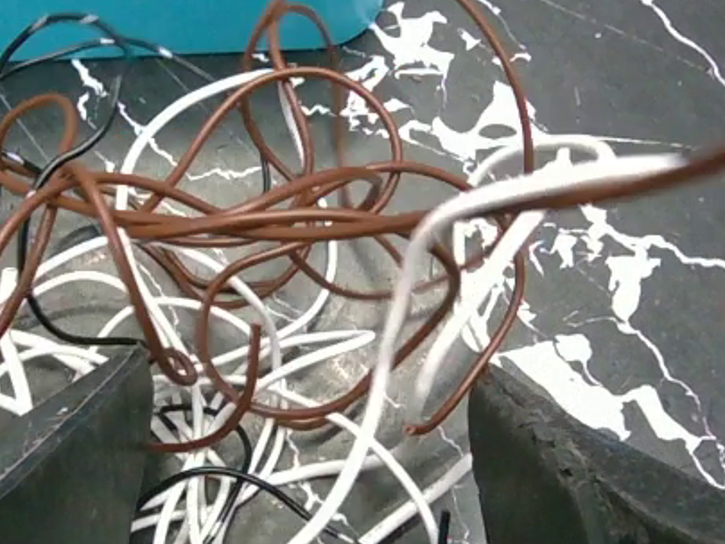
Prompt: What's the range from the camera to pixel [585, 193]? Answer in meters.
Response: ~0.194 meters

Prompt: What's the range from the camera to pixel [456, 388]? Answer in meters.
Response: ~0.175 meters

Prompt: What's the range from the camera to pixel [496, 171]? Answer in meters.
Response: ~0.200 meters

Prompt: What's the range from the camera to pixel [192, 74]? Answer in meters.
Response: ~0.201 meters

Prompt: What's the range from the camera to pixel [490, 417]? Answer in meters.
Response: ~0.131 meters

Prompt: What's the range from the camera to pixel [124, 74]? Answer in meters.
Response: ~0.199 meters

